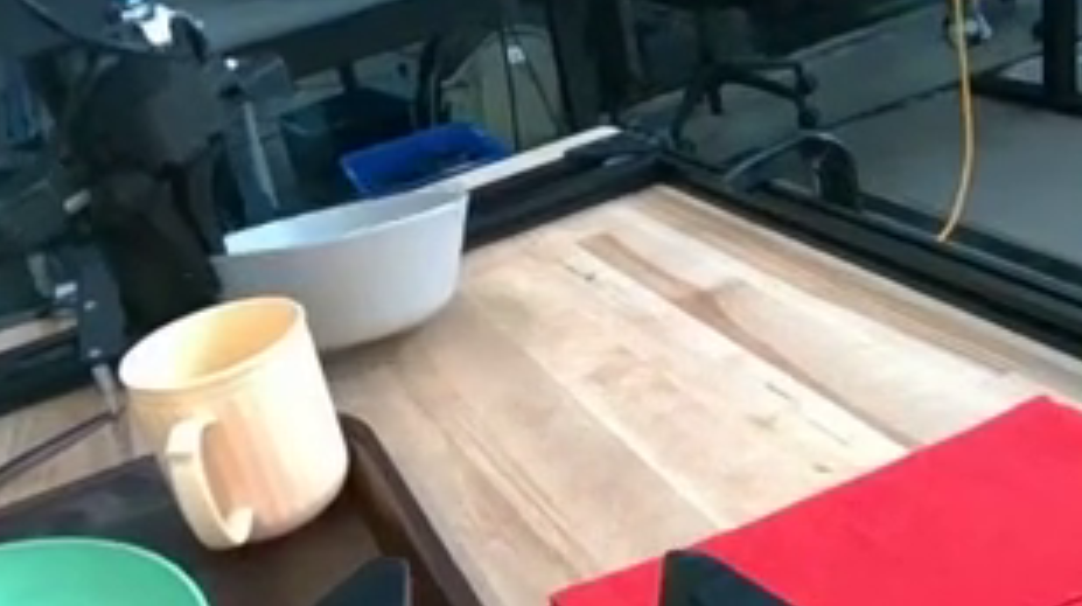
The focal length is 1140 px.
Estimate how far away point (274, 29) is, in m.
1.076
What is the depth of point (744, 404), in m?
0.525
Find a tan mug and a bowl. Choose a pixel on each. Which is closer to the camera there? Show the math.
Tan mug: pixel (232, 408), depth ≈ 47.7 cm
Bowl: pixel (365, 260), depth ≈ 61.6 cm
Depths: 47.7 < 61.6
Answer: tan mug
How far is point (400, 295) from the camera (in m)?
0.633
